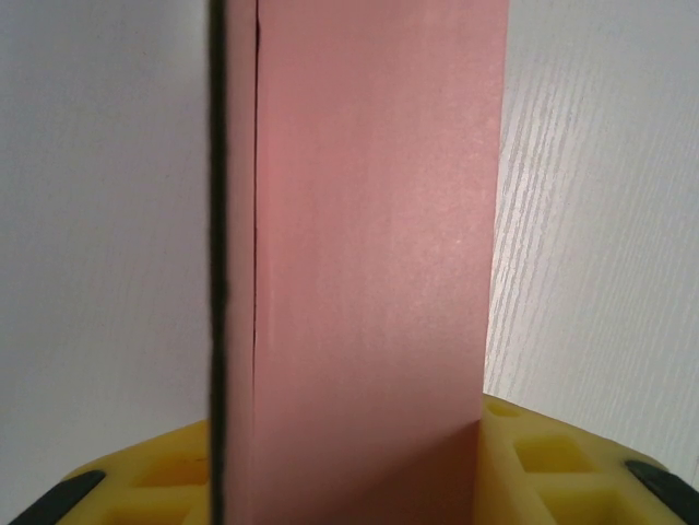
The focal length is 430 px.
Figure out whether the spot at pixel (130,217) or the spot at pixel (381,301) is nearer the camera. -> The spot at pixel (381,301)
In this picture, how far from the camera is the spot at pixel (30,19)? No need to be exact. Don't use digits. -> Six inches
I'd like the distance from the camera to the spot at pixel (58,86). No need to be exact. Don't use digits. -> Six inches
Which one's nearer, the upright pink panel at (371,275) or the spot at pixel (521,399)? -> The upright pink panel at (371,275)
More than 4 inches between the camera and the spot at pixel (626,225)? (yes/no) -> Yes
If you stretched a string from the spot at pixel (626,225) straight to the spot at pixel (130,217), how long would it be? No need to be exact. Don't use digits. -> Eight inches
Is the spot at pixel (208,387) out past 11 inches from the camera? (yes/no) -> No
